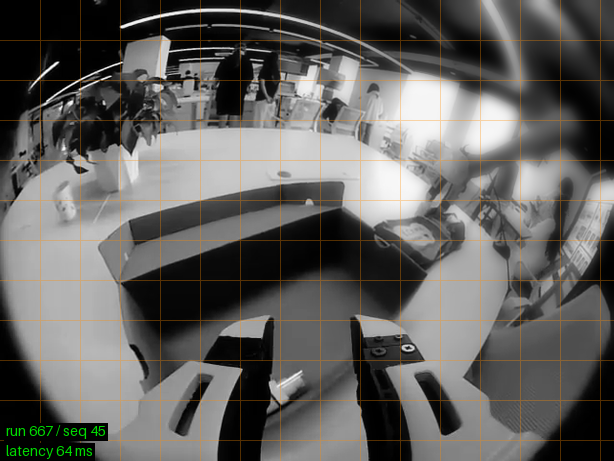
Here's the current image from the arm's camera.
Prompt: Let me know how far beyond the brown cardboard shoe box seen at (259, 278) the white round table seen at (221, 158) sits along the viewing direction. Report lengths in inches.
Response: 11.7

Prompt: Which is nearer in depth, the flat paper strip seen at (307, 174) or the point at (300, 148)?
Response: flat paper strip seen at (307, 174)

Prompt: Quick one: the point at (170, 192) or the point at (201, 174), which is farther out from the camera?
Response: point at (201, 174)

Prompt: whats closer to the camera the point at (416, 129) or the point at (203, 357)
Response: point at (203, 357)

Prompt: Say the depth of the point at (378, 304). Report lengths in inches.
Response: 10.6

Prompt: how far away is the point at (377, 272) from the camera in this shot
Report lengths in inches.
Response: 10.5

